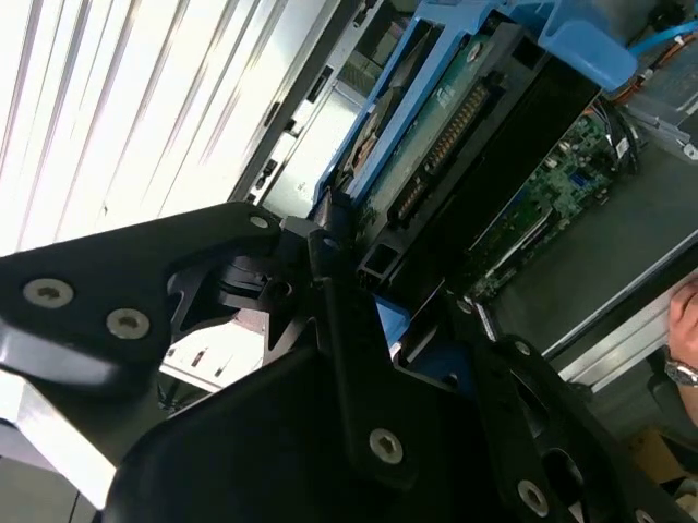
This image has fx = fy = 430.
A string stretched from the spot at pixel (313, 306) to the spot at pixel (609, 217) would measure 47.3 cm.
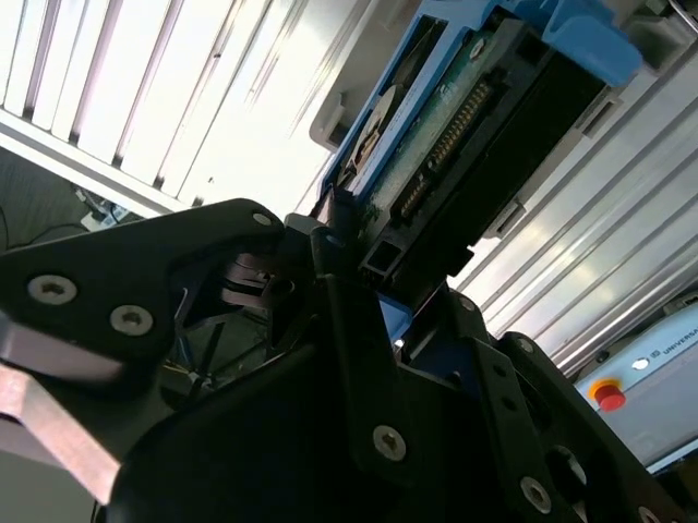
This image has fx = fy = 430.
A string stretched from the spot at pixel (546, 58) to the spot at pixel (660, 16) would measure 30.4 cm.
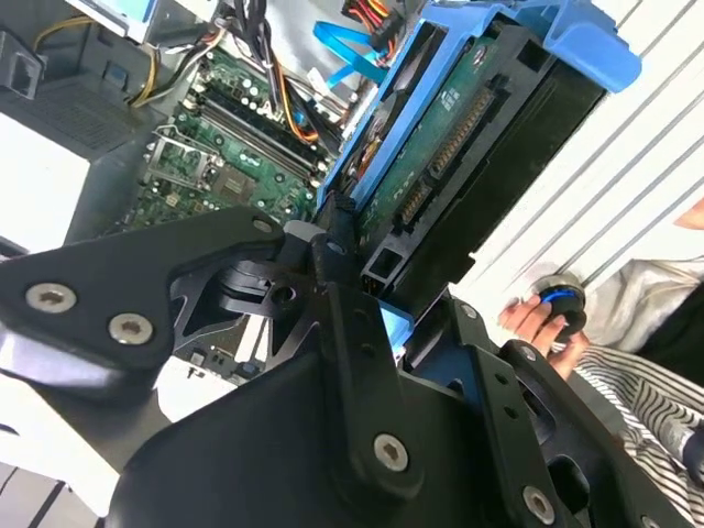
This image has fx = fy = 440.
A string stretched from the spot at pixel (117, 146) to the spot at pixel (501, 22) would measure 36.1 cm.
